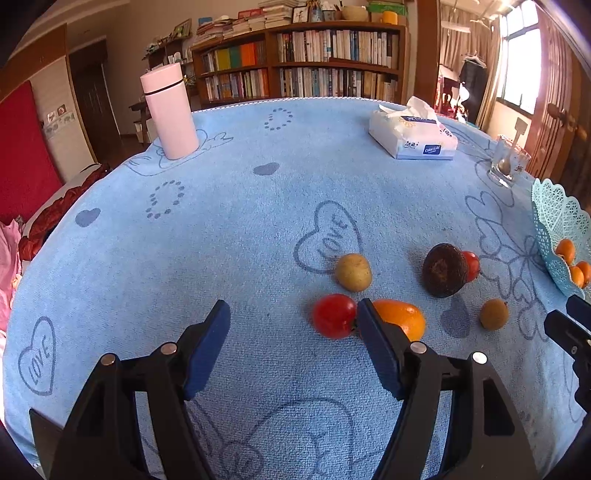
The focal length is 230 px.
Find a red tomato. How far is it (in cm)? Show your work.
Pixel: (333, 312)
Opposite edges: (327, 337), (339, 293)
Apparent span = √((339 - 327)² + (337 - 293)²) = 46 px
True span ≈ 2.8 cm
Distance from the camera = focal length · true span / apparent span = 230 · 2.8 / 46 = 14.0 cm
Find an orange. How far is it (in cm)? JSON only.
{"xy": [397, 312], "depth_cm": 11.3}
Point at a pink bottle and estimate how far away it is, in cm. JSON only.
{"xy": [163, 85], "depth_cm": 22.4}
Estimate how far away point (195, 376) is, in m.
0.066
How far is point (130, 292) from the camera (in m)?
0.152
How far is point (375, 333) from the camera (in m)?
0.089
